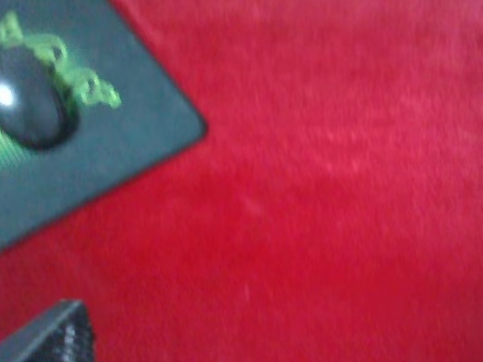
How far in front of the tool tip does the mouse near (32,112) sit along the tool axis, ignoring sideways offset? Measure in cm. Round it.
33
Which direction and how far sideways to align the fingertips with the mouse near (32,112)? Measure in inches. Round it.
7 left
